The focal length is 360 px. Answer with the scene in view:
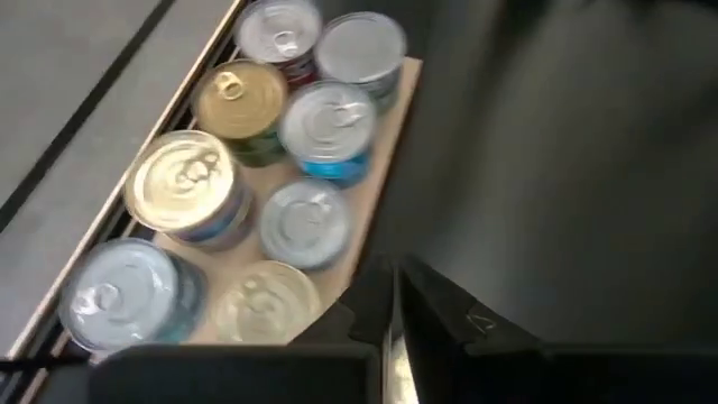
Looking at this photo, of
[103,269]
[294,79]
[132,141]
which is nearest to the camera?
[103,269]

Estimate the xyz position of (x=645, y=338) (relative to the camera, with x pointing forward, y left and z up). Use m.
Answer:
(0.353, -0.279, -0.130)

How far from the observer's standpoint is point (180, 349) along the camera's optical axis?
34 millimetres

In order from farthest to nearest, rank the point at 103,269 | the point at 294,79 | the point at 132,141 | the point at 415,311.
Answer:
1. the point at 132,141
2. the point at 294,79
3. the point at 103,269
4. the point at 415,311

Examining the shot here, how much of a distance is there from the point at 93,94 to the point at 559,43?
1739 mm

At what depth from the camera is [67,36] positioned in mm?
1627

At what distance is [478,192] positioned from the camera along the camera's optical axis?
0.410 meters

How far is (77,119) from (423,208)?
165.1 cm

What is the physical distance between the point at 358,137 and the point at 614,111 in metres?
0.343

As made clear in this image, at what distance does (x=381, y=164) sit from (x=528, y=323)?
0.219 meters

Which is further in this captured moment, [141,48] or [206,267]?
[141,48]

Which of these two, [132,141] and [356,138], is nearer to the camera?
[356,138]

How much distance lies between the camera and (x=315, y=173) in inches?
13.15

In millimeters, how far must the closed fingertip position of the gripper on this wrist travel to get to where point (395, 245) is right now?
287

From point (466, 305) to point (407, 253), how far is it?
1.053 ft

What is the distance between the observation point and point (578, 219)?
1.296 ft

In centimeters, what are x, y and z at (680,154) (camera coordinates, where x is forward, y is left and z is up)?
(42.5, -37.6, 6.1)

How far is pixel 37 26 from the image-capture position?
5.419 ft

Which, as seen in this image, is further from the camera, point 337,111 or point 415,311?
point 337,111

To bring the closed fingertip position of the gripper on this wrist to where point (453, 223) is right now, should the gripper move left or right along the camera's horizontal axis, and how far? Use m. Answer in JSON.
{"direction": "right", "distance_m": 0.090}

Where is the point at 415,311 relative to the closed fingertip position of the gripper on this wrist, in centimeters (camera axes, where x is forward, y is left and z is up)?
(-3.0, -0.2, -0.4)

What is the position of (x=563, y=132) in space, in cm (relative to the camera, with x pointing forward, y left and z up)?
(43.2, -24.1, 8.7)

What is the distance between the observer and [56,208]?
4.370ft

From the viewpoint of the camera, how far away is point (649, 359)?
0.035 m

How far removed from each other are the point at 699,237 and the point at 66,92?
203.5 centimetres

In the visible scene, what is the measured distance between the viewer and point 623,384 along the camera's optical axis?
3.5 cm

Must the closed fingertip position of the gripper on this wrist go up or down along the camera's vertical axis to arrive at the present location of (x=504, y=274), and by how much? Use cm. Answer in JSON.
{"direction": "down", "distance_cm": 5.3}
